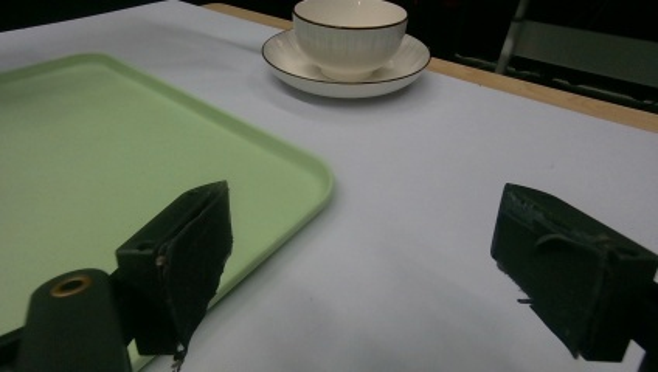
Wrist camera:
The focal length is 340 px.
Estimate how far from the lens the green tray @ [117, 155] is.
263 millimeters
Estimate how far from the lens the surface at [219, 42] is.
468 millimeters
Estimate how far from the lens the surface at [427, 72] is.
399 millimeters
Estimate how far from the lens the surface at [588, 55] is.
1387 millimeters
Estimate how far from the lens the surface at [370, 338] is.
161 millimeters
Estimate how far from the lens the surface at [145, 154] is.
265 millimeters
is the surface at [430, 199] more distant from the lens than the surface at [155, 245]
Yes
